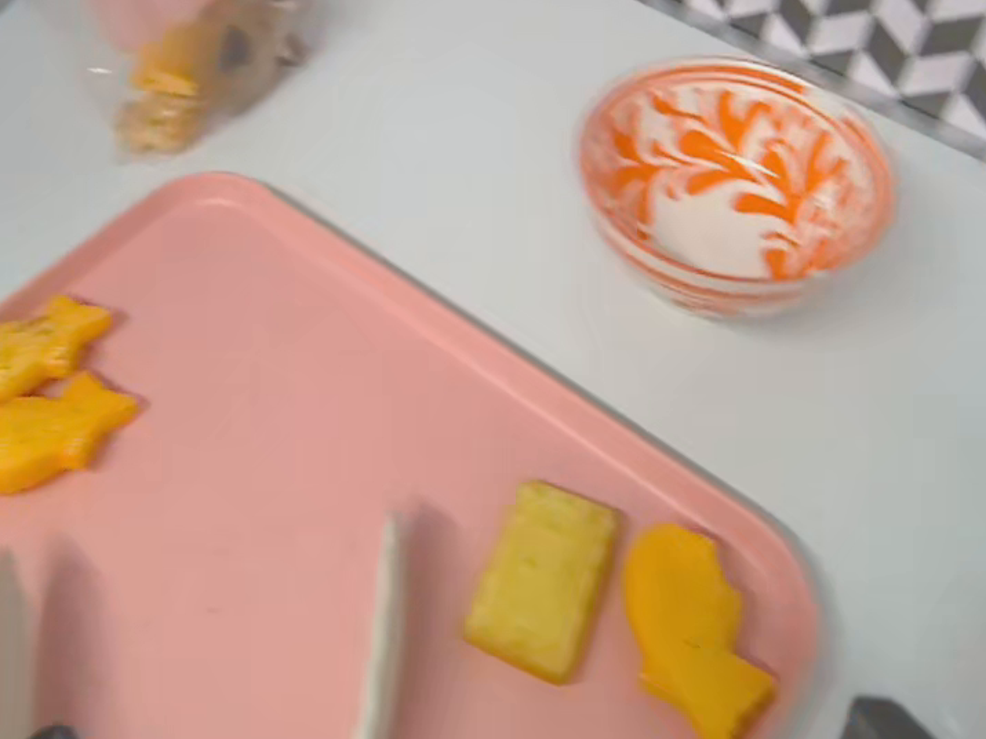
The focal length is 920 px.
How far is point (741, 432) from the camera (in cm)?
34.5
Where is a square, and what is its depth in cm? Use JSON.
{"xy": [541, 581], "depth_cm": 29.6}
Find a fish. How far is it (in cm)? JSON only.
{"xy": [691, 654], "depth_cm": 27.9}
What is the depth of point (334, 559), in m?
0.313
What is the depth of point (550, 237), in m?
0.414
